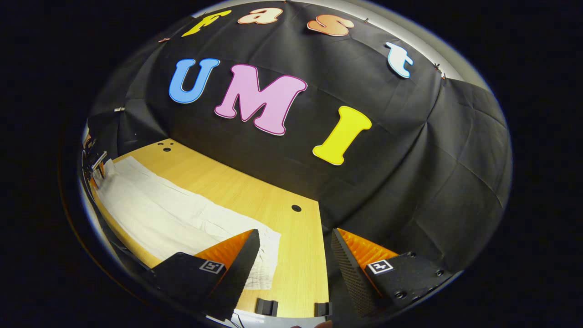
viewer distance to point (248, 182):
71.4 cm.
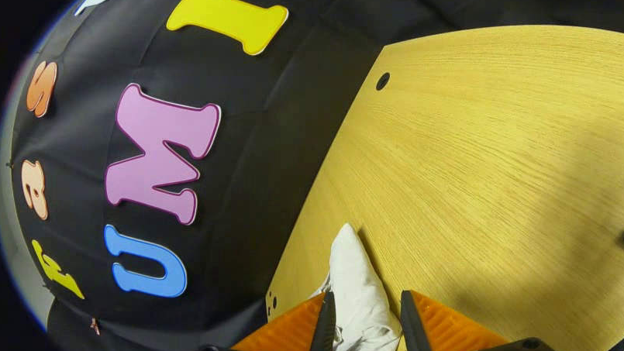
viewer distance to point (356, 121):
62.8 cm.
